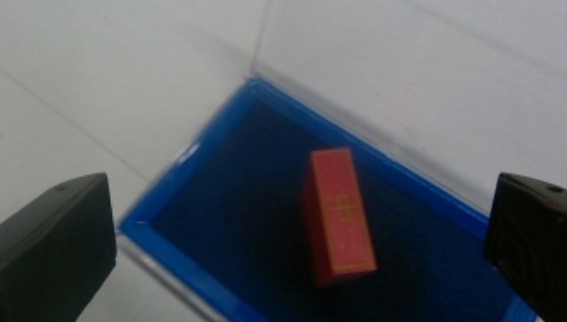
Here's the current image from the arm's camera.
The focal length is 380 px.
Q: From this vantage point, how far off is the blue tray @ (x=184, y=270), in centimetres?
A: 12.7
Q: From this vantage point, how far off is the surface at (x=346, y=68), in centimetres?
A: 18.4
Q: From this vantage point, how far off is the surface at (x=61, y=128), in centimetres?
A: 16.4
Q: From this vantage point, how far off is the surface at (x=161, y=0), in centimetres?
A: 19.7
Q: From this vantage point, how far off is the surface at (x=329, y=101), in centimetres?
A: 17.6
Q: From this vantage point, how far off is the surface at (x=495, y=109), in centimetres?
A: 17.8
